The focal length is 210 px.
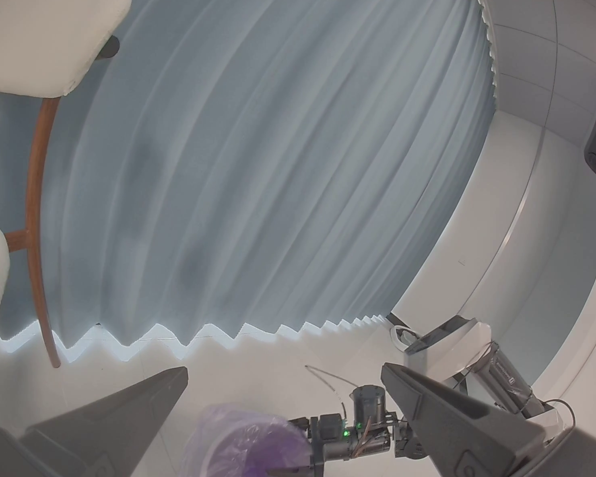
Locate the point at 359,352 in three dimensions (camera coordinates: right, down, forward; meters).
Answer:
(0.409, 0.720, 1.210)

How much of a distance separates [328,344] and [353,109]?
1.14 m

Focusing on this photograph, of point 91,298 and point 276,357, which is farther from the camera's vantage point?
point 276,357

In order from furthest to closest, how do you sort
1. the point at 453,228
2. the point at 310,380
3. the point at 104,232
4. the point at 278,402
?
the point at 453,228, the point at 310,380, the point at 278,402, the point at 104,232

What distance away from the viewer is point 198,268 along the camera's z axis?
21.82 inches

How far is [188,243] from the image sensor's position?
54.5 cm

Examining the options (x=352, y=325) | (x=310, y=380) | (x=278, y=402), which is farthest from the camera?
(x=352, y=325)

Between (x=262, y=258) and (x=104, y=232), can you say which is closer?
(x=104, y=232)

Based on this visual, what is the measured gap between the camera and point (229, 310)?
2.439ft

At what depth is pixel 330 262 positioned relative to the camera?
37.25 inches

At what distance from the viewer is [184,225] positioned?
51.3 cm

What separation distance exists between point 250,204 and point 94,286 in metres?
0.48

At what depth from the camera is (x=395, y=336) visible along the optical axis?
1.65 m

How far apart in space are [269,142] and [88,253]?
51.1 centimetres

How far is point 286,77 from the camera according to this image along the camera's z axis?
46.7 cm

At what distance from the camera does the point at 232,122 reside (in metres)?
0.48

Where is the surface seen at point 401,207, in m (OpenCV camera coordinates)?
(0.565, -0.176, 1.092)

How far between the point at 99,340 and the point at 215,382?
40.6 cm

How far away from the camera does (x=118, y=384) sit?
0.36 meters

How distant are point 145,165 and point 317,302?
94.1 centimetres

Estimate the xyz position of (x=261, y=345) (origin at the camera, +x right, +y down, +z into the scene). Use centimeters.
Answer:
(-15.8, 47.5, 84.3)

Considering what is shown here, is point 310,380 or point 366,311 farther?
point 366,311

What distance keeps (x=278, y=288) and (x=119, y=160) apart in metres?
0.70
